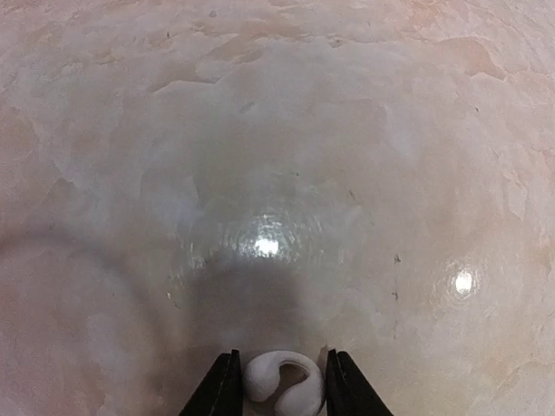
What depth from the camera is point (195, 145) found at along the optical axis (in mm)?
114

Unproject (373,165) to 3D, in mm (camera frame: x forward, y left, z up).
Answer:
(117, -36, 16)

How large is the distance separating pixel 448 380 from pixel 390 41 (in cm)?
15.1

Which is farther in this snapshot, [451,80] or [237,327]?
[451,80]

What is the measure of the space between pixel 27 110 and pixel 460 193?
19.6 centimetres

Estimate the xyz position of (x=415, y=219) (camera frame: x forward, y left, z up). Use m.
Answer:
(0.113, -0.052, -0.004)

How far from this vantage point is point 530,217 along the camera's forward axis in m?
0.117

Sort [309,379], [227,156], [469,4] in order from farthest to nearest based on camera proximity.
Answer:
[469,4] > [227,156] > [309,379]

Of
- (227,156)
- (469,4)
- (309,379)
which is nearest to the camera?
(309,379)

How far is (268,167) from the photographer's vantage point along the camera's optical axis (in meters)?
0.114

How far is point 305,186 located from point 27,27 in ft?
0.602

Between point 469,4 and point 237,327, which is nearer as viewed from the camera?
point 237,327

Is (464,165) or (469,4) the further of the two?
(469,4)

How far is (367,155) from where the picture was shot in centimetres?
11.7

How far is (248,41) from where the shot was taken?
126 mm

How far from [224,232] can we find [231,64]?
0.227 ft

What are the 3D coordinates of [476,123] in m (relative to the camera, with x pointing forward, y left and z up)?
(0.126, -0.092, 0.039)

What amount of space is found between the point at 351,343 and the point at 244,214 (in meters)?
0.058

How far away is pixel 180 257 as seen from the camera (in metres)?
0.105

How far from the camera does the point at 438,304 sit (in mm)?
106

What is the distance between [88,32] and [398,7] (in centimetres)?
16.1

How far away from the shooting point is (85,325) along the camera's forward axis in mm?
96

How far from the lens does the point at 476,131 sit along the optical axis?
12.5cm
